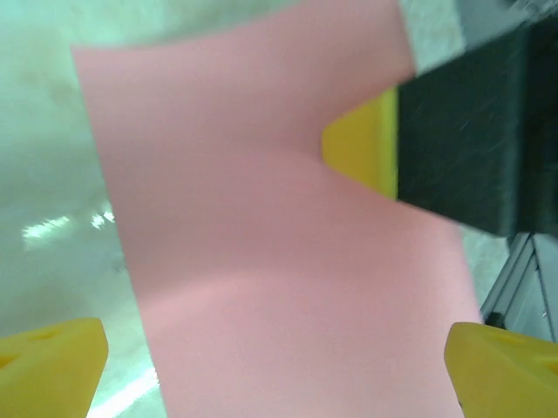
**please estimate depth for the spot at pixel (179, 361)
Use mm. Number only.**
144

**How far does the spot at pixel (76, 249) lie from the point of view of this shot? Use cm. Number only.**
12.2

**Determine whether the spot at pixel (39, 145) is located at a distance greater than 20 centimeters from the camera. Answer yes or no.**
No.

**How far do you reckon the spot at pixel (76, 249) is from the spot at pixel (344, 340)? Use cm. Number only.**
16.3

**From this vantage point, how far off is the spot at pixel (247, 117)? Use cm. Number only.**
17.8

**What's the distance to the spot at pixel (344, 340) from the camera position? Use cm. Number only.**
21.5

